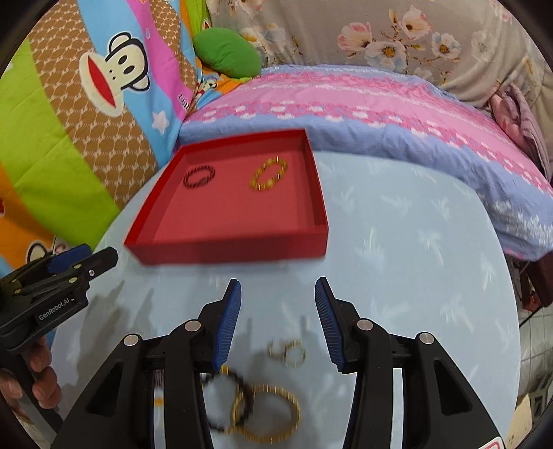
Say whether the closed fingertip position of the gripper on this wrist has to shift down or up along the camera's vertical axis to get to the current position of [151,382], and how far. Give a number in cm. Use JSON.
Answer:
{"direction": "down", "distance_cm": 2.1}

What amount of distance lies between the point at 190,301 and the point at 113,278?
0.147m

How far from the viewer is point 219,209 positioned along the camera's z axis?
0.304 m

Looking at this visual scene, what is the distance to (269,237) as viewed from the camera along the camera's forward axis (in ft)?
0.651

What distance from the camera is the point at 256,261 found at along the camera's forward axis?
23.4 cm

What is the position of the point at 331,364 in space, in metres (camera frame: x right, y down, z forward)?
(0.048, 0.117, 0.160)

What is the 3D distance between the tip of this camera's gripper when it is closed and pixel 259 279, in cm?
9.8

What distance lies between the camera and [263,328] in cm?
19.0

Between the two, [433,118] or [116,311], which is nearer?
[116,311]

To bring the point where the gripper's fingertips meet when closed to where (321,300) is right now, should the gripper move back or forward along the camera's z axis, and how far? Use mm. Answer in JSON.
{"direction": "back", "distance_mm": 24}

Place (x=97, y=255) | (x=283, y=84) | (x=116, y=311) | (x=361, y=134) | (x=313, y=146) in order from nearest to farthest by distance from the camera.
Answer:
(x=97, y=255) < (x=116, y=311) < (x=361, y=134) < (x=313, y=146) < (x=283, y=84)

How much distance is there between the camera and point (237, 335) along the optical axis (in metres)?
0.188

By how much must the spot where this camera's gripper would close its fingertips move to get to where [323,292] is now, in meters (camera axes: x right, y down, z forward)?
(0.022, -0.006, -0.026)

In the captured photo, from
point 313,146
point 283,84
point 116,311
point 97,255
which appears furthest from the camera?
point 283,84

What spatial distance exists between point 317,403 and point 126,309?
24.2 cm

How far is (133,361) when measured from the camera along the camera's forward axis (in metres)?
0.052

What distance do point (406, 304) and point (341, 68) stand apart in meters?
1.093

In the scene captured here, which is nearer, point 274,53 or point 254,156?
point 254,156

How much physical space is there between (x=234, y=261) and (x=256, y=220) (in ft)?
0.226

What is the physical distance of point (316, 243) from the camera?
20.6 centimetres

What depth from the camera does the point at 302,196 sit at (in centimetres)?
30.0

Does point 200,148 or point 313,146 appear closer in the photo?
point 200,148

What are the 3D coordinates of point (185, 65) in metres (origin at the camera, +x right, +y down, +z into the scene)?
(-0.298, -0.544, 0.488)

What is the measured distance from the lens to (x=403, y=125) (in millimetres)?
375

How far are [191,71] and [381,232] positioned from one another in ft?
2.354

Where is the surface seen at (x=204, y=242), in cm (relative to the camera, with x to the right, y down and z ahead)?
(-7.3, 1.0, 20.5)

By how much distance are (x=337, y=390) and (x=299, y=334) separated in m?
0.066
